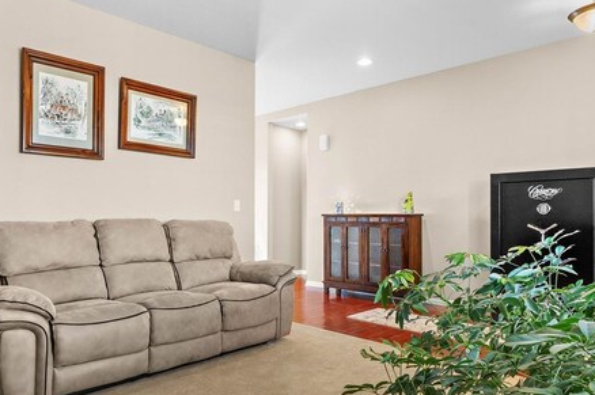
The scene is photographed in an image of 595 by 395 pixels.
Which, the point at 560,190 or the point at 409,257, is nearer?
the point at 560,190

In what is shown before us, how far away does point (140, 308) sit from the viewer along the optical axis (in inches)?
101

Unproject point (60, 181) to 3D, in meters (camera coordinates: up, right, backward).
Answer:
(0.12, -1.78, -3.22)

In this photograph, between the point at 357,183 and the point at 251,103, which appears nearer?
the point at 251,103

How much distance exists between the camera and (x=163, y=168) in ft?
12.8

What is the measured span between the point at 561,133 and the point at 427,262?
1863mm

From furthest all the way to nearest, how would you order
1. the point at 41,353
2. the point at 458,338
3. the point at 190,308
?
the point at 190,308, the point at 41,353, the point at 458,338

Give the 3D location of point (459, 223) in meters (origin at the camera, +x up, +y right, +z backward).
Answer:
(-0.29, 1.76, -5.01)

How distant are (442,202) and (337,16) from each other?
245cm

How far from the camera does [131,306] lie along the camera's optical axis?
2.54m

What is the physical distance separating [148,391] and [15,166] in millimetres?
1836

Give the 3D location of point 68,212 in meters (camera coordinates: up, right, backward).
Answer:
(-0.11, -1.74, -3.25)

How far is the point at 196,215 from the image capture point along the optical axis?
416 cm

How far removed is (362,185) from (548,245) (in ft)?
16.3

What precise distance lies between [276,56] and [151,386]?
340 cm

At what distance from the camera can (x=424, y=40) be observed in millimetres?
4319

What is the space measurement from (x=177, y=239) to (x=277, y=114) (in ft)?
12.6

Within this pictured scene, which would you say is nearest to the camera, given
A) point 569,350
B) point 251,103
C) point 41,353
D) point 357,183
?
point 569,350

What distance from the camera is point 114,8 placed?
3.50 m

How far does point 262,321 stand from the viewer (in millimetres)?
3258

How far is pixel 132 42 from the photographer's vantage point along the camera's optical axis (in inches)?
147

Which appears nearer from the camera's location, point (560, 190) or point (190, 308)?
point (190, 308)

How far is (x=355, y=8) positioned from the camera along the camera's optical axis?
3644 millimetres
